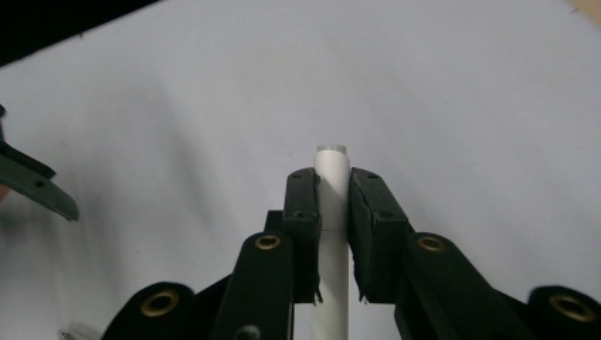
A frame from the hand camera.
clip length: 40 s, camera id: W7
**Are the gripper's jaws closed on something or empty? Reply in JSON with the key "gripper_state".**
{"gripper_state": "closed on something"}

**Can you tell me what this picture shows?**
A dark gripper with brass-coloured fittings holds a slim white pen-like object over a pale surface, with part of another dark tool at the left edge.

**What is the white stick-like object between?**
It is between the two dark jaws of the gripper.

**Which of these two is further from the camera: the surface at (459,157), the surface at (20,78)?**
The surface at (20,78), by depth.

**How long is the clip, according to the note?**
The clip is 40 seconds long.

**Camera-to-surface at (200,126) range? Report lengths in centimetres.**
Maybe 24.2 centimetres.

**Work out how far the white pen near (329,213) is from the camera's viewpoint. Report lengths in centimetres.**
Roughly 8.8 centimetres.

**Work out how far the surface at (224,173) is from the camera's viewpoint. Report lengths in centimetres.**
About 22.5 centimetres from the camera.

